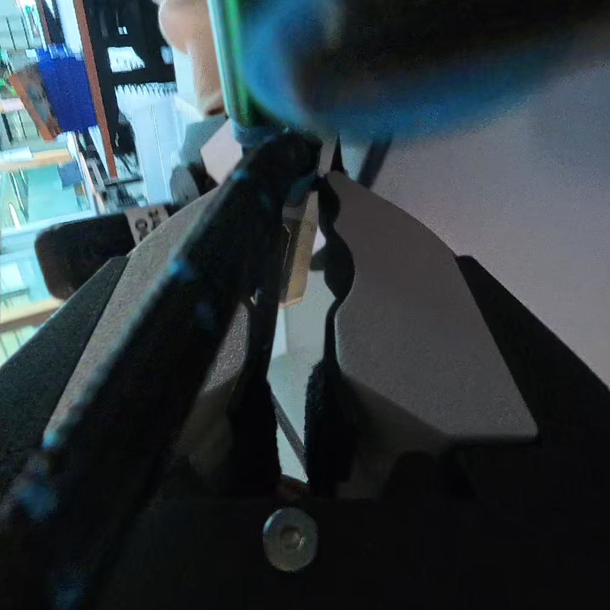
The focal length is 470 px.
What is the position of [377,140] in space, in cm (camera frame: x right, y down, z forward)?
(4.6, -10.7, 28.4)

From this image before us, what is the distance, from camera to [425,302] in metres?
0.086

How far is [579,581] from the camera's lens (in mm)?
53

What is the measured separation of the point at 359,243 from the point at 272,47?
2.23 inches

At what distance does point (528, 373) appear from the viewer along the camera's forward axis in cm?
7.5

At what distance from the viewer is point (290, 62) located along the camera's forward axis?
0.344 feet

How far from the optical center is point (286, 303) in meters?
0.155

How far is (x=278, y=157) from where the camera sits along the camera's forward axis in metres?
0.100

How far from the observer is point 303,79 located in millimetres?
114

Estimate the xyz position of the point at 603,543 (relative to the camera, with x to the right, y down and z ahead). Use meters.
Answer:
(0.033, 0.025, 0.059)

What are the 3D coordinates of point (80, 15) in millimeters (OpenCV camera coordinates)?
(-756, -977, 1409)

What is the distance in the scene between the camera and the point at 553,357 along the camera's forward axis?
7.7 centimetres

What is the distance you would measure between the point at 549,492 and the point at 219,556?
0.039m

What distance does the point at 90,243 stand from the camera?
0.256 m
